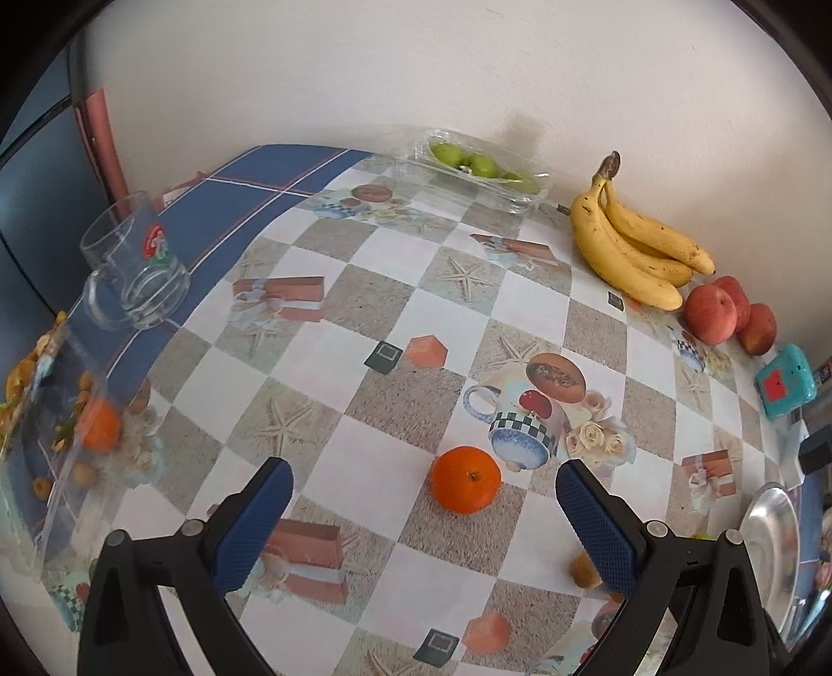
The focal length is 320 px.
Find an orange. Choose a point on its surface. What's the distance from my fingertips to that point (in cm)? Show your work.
Where the fingertips would meet: pixel (420, 449), depth ≈ 13.1 cm
Orange: pixel (463, 475), depth ≈ 16.1 cm
Forward = object depth - fingertip depth = 16.1 - 13.1 = 3.0 cm
Right of the fingertips ≈ 2.2 cm
Down from the fingertips ≈ 2.3 cm
Straight-line distance = sqrt(forward^2 + right^2 + down^2) = sqrt(3.0^2 + 2.2^2 + 2.3^2) = 4.4 cm
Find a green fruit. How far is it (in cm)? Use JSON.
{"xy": [449, 153], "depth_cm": 35.1}
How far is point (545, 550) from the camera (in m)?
0.17
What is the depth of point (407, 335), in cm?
24.0
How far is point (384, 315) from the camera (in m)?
0.25
